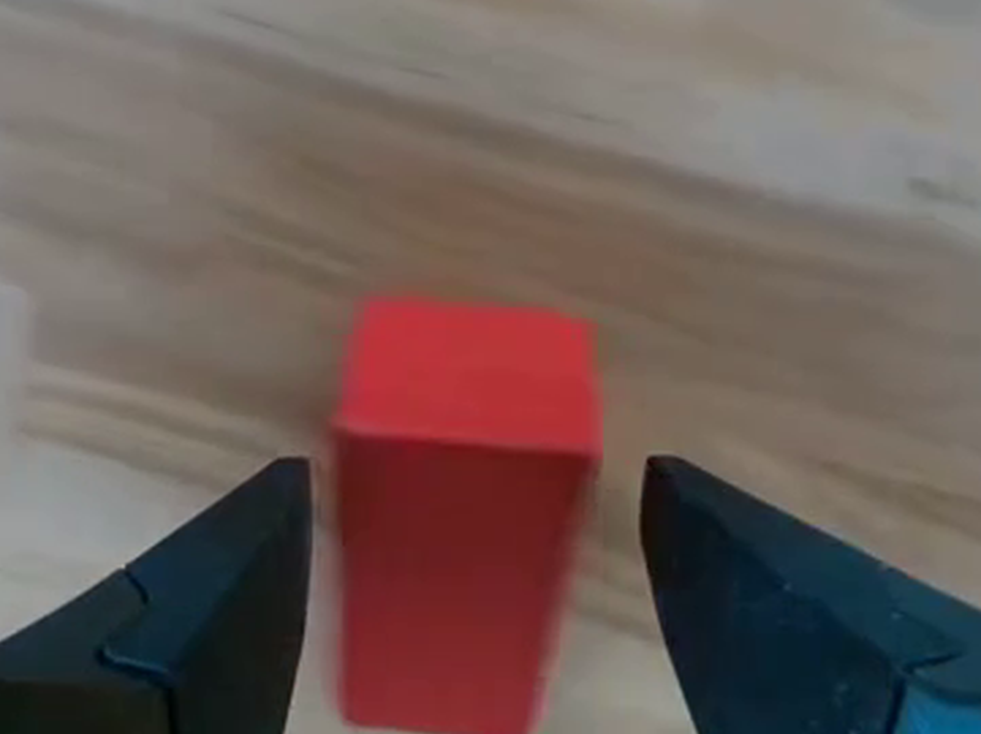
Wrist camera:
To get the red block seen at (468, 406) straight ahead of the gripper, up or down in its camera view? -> up
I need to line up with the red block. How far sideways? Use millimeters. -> left 3 millimeters
